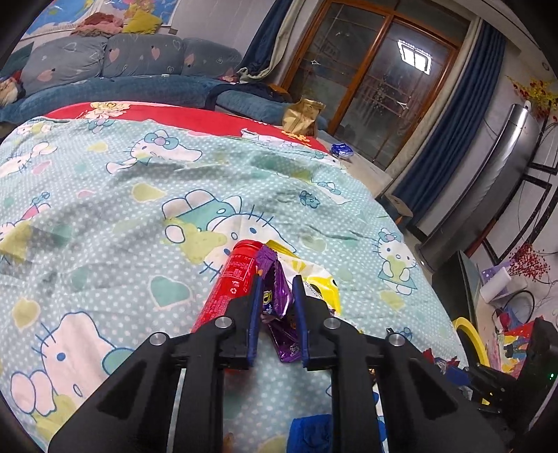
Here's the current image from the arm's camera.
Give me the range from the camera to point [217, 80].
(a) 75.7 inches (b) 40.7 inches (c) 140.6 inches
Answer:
a
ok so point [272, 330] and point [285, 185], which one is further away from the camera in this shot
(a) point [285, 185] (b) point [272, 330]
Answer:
a
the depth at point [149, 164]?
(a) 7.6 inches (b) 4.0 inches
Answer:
a
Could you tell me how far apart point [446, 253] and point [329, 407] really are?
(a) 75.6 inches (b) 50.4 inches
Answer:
a
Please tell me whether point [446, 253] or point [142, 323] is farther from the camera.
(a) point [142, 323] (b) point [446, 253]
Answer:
b
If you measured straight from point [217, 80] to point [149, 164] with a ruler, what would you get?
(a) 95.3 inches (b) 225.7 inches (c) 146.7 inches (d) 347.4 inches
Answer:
a
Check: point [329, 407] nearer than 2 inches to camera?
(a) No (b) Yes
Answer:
a
